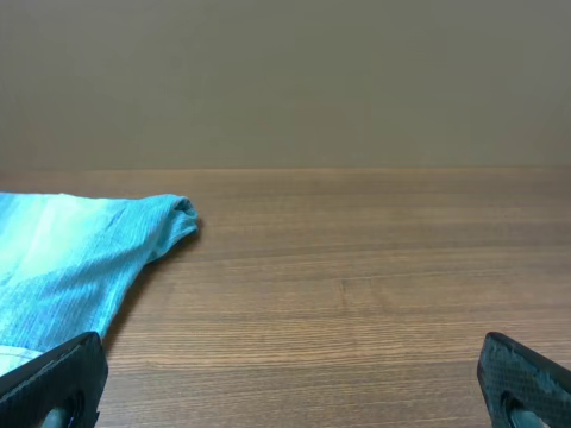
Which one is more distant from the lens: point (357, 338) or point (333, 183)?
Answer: point (333, 183)
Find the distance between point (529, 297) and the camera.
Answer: 35.9 centimeters
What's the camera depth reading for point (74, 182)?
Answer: 57.0 centimeters
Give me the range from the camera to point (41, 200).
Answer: 44.9 centimeters
